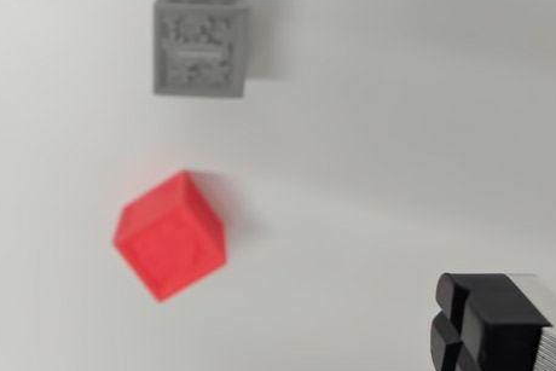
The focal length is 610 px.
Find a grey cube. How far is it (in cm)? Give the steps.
Location: (198, 29)
Edge pixels: (154, 44), (245, 48)
Apparent size = sqrt((245 - 154)**2 + (48 - 44)**2) = 91 px
Physical size ~ 5.3 cm
Depth = focal length * physical size / apparent size = 610 * 5.3 / 91 = 35.5 cm
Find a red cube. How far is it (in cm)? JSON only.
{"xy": [168, 237], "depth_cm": 38.9}
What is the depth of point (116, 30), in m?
0.406
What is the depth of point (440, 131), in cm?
42.3
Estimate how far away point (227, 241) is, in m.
0.449
